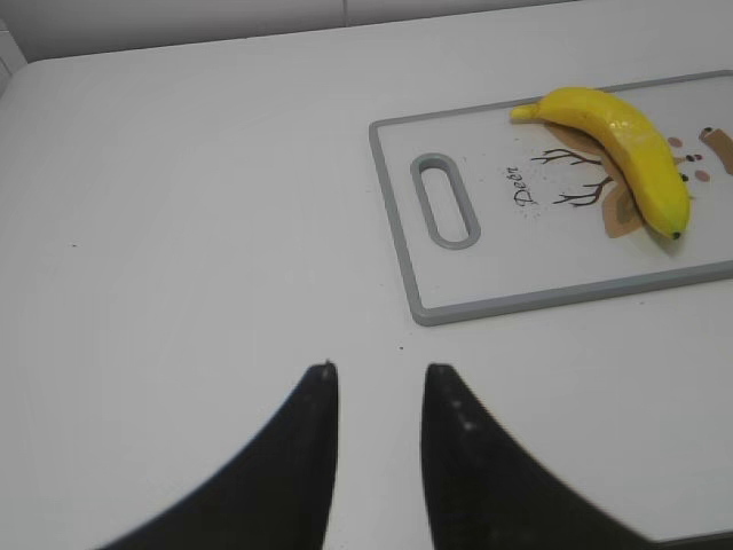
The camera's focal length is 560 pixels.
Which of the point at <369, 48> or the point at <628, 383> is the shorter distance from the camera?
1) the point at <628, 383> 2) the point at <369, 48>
1
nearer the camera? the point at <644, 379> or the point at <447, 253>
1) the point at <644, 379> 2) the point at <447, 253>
1
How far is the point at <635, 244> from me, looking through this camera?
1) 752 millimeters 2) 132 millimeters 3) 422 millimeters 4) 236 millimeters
3
